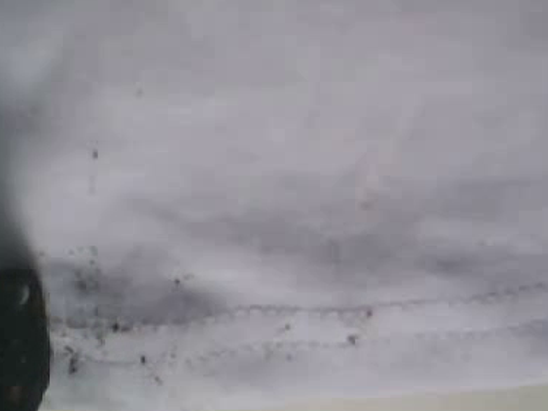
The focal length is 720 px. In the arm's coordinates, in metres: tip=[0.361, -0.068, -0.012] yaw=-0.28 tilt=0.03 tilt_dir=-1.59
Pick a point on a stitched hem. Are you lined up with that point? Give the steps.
Stitched hem: at (347, 335)
Spot straight below the gripper: (326, 311)
Gap right in the image ≈ 0.004 m
Gap up in the image ≈ -0.005 m
Image right, in the arm's axes = (cos(yaw), sin(yaw)) = (cos(-0.28), sin(-0.28)) = (0.961, -0.276)
Image up, in the arm's axes = (-sin(yaw), cos(yaw)) = (0.276, 0.961)
Move = gap right × image right + gap up × image up = 0.004 × (0.961, -0.276) + (-0.005) × (0.276, 0.961) = (0.002, -0.006) m
New position = tip + move = (0.361, -0.068) + (0.002, -0.006) = (0.363, -0.074) m
Distance to move = √(0.002² + (-0.006)²) = 0.006 m
Lined up (within 0.02 m)? 0.006 < 0.02, so yes
